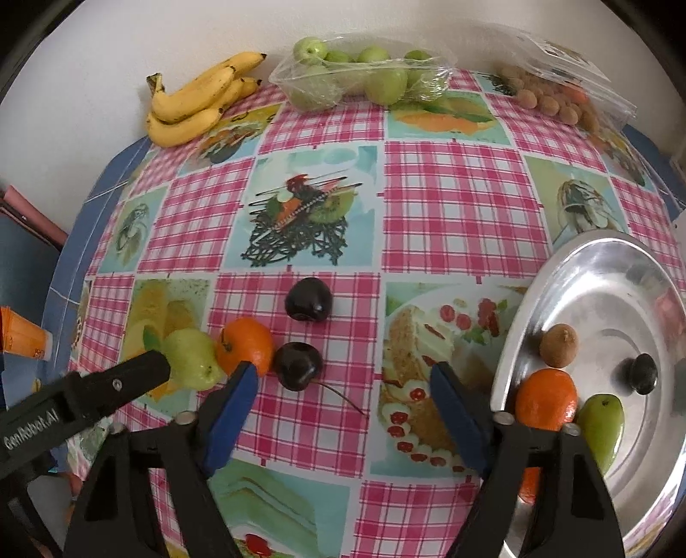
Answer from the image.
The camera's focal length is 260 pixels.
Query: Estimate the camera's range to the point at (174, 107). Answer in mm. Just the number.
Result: 237
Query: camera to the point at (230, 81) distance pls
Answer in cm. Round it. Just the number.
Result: 23
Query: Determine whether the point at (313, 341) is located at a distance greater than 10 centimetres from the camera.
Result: yep
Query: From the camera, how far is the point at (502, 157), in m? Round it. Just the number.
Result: 0.17
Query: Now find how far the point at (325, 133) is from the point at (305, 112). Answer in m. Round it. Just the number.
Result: 0.06
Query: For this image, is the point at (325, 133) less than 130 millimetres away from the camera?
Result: nope
